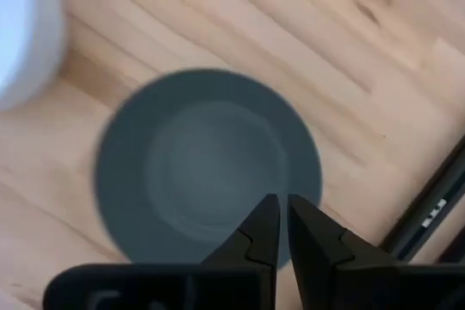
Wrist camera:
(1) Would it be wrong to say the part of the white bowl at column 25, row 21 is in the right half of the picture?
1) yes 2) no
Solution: 1
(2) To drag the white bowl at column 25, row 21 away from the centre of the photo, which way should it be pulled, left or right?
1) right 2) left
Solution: 2
